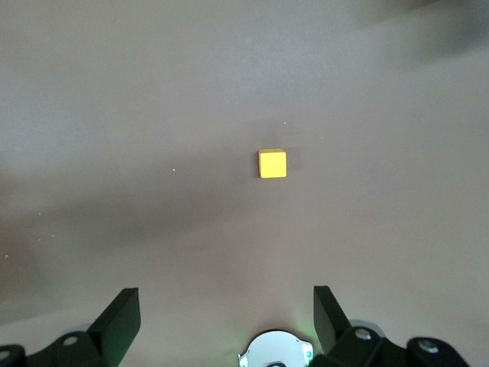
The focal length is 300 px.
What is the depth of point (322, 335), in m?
0.132
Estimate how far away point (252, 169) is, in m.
0.623
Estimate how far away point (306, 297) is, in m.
0.710
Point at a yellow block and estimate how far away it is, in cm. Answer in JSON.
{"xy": [272, 160], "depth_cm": 56.6}
